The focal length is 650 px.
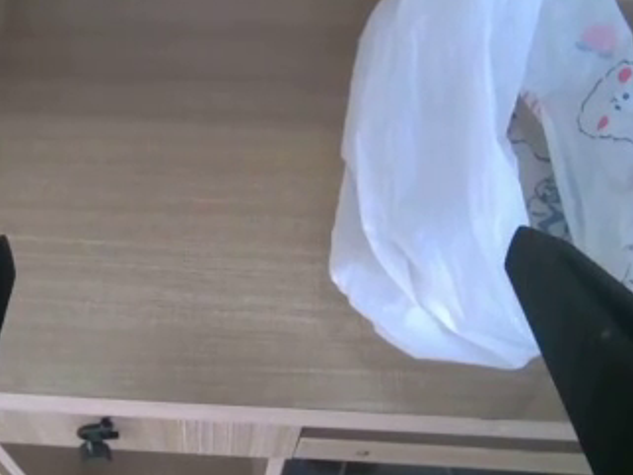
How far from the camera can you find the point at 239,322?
0.435 meters

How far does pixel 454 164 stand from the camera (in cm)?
38.1

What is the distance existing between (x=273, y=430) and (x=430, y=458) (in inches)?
5.39

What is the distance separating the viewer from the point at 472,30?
15.24 inches

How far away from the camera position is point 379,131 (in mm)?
435

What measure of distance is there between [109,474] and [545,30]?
76.4 cm

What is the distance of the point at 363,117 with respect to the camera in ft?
1.485

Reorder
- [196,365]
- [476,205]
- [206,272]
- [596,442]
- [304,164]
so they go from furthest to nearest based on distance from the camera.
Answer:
[304,164]
[206,272]
[196,365]
[476,205]
[596,442]

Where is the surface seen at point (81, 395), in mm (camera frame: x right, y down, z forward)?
(-146, 99, 382)

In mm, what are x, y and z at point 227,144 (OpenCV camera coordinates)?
(-75, -76, 538)

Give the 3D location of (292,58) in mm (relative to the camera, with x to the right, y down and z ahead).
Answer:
(-25, -165, 619)

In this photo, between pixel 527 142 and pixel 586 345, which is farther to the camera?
pixel 527 142

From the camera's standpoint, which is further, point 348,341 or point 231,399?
point 348,341

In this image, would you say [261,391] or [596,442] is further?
[261,391]

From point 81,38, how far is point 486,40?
0.389 meters

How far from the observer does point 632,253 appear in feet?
1.479

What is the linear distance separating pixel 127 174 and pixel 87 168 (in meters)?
0.033

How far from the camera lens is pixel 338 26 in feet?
2.158

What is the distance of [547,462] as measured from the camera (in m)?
0.545

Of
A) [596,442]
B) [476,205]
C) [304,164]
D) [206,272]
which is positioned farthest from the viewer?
[304,164]

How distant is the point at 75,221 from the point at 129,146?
8.8cm

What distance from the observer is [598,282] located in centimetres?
11.6

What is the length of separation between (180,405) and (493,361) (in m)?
0.194
